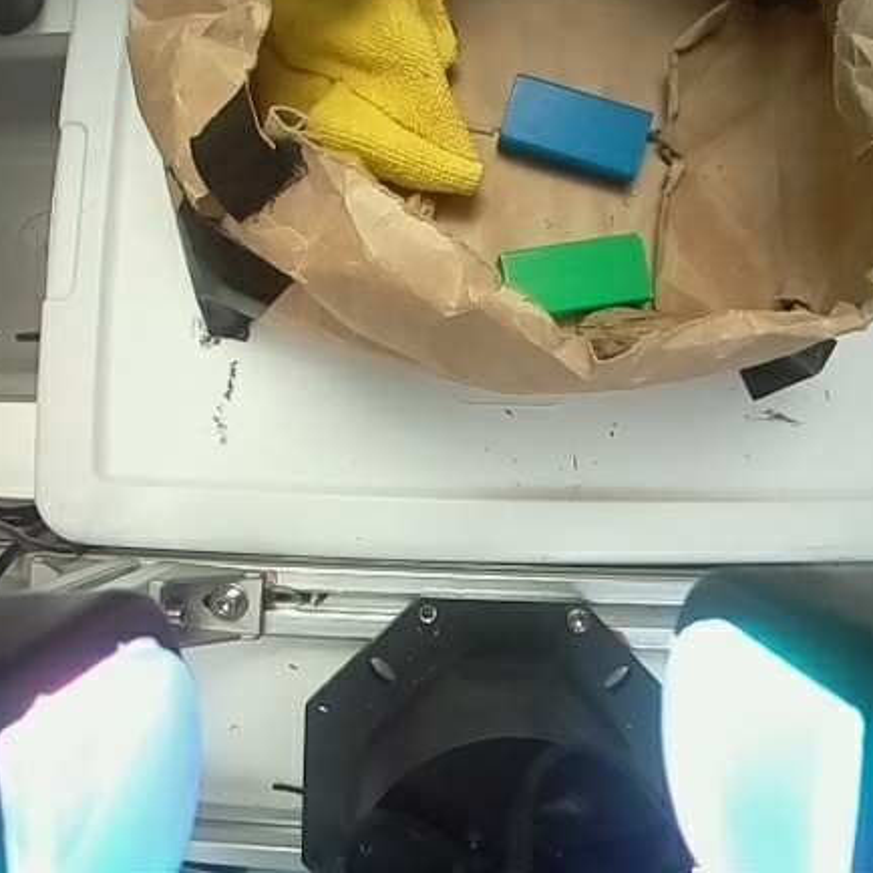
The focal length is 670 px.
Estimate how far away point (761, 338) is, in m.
0.160
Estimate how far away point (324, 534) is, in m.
0.280
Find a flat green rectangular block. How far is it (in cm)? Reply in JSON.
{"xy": [576, 274], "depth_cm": 27.4}
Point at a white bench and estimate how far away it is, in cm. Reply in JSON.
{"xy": [497, 471], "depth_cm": 28.2}
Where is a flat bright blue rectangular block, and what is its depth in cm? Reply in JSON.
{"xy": [576, 125], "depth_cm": 27.6}
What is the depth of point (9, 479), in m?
0.301
